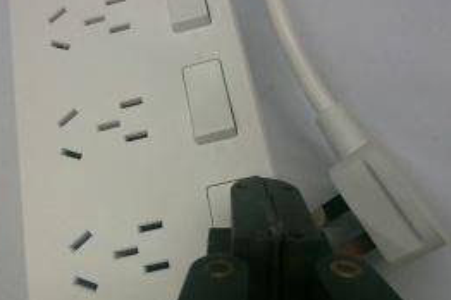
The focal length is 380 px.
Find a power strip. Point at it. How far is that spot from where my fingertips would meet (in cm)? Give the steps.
Where the fingertips would meet: pixel (257, 209), depth ≈ 11.2 cm
Power strip: pixel (128, 62), depth ≈ 13.4 cm
Forward = object depth − fingertip depth = 13.4 − 11.2 = 2.2 cm
Right of the fingertips ≈ -4.5 cm
Down from the fingertips ≈ -5.1 cm
Total distance = √(forward² + right² + down²) = √(2.2² + (-4.5)² + (-5.1)²) = 7.1 cm
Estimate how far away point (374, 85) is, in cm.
14.7
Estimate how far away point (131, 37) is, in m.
0.136
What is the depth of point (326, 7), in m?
0.158
